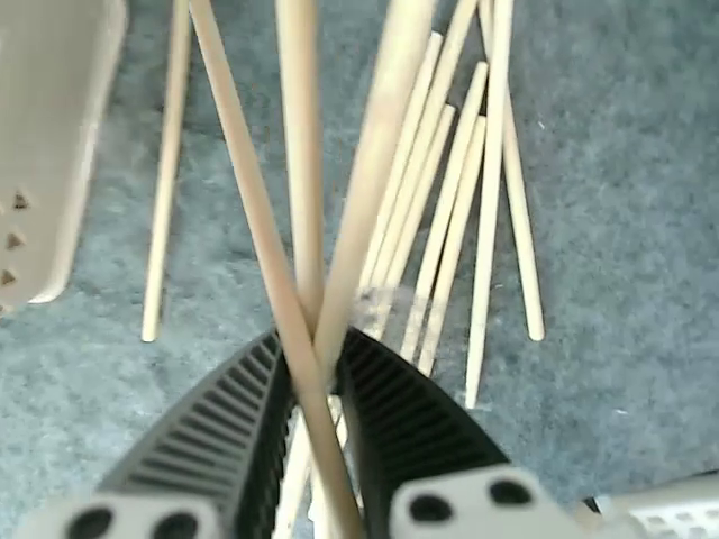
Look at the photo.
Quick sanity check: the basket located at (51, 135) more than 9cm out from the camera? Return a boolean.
True
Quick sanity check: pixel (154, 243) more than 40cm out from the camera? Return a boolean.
False
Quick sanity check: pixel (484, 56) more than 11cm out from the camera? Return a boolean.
True
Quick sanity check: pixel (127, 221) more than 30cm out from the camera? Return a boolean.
False
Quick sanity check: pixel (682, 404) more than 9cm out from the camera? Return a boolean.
True
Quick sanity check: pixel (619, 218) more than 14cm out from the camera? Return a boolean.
True
